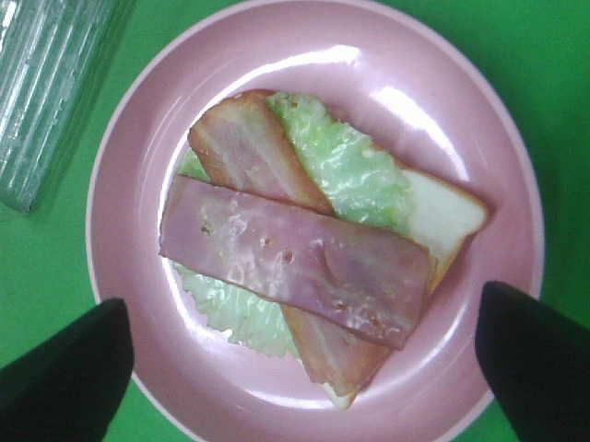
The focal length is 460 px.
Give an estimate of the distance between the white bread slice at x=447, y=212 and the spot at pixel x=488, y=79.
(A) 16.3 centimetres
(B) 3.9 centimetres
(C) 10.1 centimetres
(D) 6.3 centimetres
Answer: (D) 6.3 centimetres
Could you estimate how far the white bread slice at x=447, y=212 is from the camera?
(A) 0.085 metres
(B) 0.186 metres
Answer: (B) 0.186 metres
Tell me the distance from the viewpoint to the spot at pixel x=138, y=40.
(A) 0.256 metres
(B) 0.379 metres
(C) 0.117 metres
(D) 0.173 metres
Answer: (A) 0.256 metres
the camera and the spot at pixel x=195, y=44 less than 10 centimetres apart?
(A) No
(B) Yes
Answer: (A) No
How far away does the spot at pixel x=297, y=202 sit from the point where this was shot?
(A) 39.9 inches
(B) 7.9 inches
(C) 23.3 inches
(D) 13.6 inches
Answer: (B) 7.9 inches
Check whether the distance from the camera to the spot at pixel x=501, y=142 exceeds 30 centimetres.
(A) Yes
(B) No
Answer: (B) No
